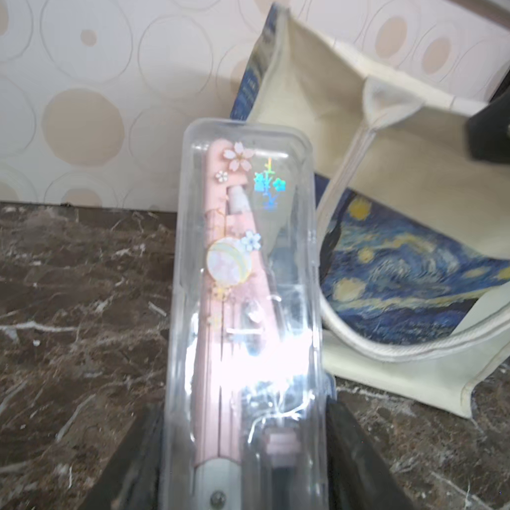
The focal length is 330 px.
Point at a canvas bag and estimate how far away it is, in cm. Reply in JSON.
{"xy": [466, 249], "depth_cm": 26.5}
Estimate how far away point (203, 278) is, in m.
0.096
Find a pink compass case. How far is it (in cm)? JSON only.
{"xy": [243, 477], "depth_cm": 8.1}
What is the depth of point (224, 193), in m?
0.103
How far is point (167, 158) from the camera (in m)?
0.533
